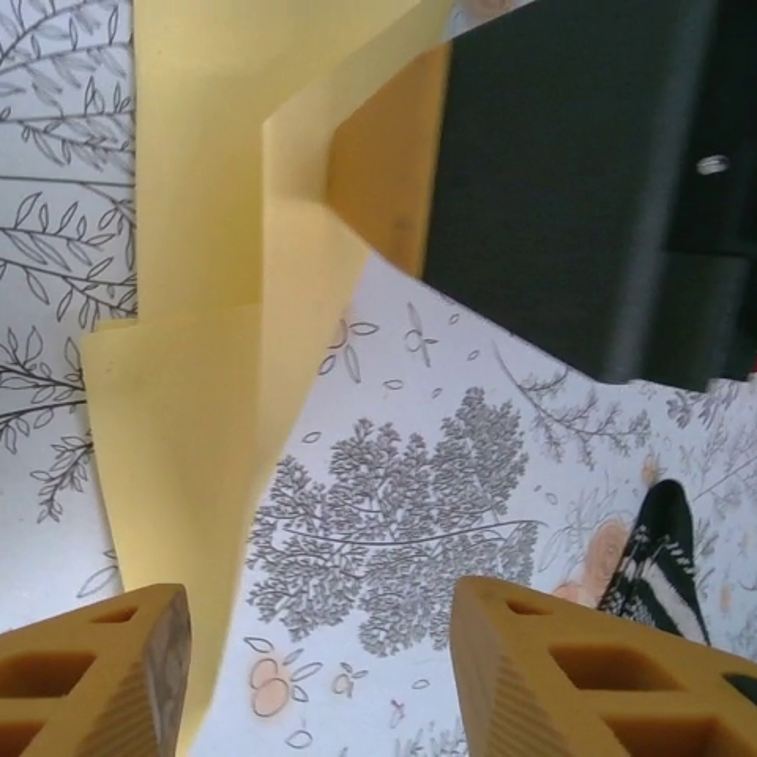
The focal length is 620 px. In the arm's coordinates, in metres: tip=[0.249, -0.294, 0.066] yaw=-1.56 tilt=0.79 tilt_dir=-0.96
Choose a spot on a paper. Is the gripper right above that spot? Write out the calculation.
Paper: at (199, 387)
Where the gripper would land: (162, 535)
Gap right in the picture ≈ 0.008 m
Gap up in the picture ≈ 0.033 m
Picture right, in the arm's axes = (cos(yaw), sin(yaw)) = (cos(-1.56), sin(-1.56)) = (0.011, -1.000)
Picture up, in the arm's axes = (-sin(yaw), cos(yaw)) = (1.000, 0.011)
Move = gap right * picture right + gap up * picture up = 0.008 * (0.011, -1.000) + 0.033 * (1.000, 0.011) = (0.033, -0.008) m
Target = tip + move = (0.249, -0.294) + (0.033, -0.008) = (0.282, -0.302) m
Length of the move = sqrt(0.033^2 + (-0.008)^2) = 0.034 m
Lined up (within 0.02 m)? 0.034 >= 0.02, so no
